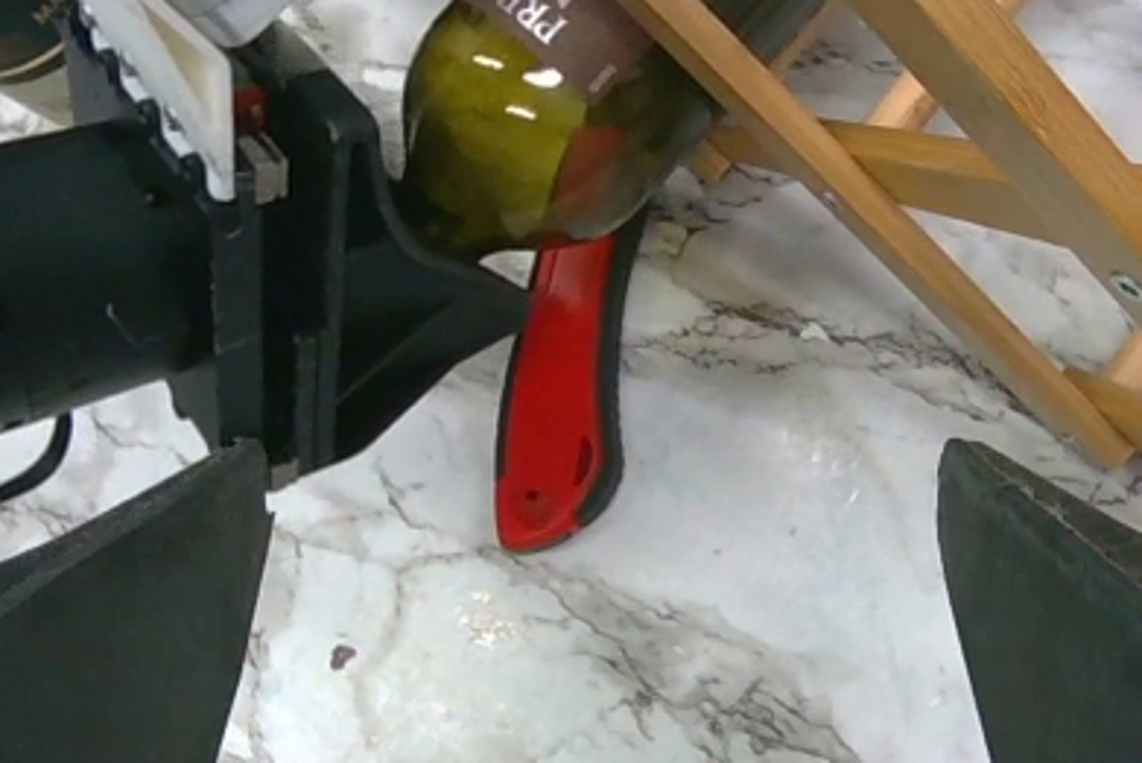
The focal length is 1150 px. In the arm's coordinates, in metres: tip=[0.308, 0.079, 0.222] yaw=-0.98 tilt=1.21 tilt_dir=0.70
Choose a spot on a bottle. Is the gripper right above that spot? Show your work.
Bottle: at (547, 121)
Where the gripper would land: (819, 606)
Offset right in the picture ~ -0.044 m
Offset up in the picture ~ 0.108 m
Picture right, in the arm's axes = (cos(yaw), sin(yaw)) = (cos(-0.98), sin(-0.98)) = (0.557, -0.830)
Picture up, in the arm's axes = (-sin(yaw), cos(yaw)) = (0.830, 0.557)
Move = offset right * picture right + offset up * picture up = -0.044 * (0.557, -0.830) + 0.108 * (0.830, 0.557) = (0.065, 0.097) m
New position = tip + move = (0.308, 0.079) + (0.065, 0.097) = (0.373, 0.176) m
Length of the move = sqrt(0.065**2 + 0.097**2) = 0.117 m
Lined up (within 0.02 m)? 0.117 >= 0.02, so no
